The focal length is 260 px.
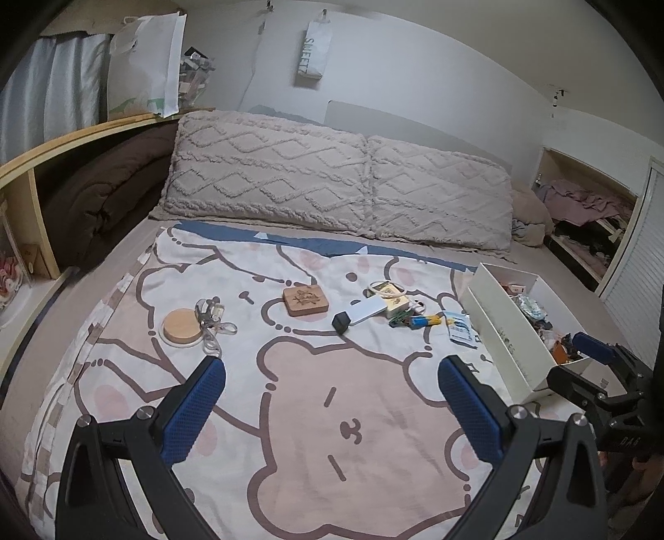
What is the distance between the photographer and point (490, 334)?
45.0 cm

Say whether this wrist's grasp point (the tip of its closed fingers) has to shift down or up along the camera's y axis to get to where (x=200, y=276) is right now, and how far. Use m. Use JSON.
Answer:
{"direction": "up", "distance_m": 0.052}

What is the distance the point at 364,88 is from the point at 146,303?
124.3cm

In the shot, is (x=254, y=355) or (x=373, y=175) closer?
(x=254, y=355)

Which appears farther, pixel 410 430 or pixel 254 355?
pixel 254 355

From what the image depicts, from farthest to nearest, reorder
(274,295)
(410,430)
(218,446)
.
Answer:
1. (274,295)
2. (410,430)
3. (218,446)

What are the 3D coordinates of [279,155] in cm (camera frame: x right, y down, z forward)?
(-15.1, -39.1, 69.1)

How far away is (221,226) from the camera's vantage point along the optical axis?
60.4cm

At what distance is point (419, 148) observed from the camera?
82.2 cm

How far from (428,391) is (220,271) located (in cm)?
44.1

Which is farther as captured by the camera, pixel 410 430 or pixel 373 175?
pixel 373 175

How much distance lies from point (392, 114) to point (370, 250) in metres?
0.88

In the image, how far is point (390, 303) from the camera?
1.575 feet

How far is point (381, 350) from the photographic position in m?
0.41

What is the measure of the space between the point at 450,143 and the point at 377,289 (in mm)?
1130

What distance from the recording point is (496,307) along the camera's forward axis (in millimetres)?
446

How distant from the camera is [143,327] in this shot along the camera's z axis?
326 mm

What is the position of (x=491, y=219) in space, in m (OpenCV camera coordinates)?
(0.651, -0.264, 0.854)

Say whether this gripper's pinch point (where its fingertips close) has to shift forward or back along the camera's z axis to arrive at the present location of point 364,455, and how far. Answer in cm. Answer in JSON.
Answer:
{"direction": "forward", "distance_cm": 13.1}

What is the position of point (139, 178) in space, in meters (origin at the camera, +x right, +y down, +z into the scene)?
(-0.494, -0.276, 0.481)

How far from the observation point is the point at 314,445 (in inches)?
10.37

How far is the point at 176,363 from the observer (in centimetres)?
30.0

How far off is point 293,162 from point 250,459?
741mm

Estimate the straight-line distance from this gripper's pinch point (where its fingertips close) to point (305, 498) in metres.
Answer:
0.21

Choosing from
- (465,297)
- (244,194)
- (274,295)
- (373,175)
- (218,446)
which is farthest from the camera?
(373,175)

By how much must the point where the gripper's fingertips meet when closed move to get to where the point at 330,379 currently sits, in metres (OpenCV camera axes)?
(0.001, 0.102, 0.221)

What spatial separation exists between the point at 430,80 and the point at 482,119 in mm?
378
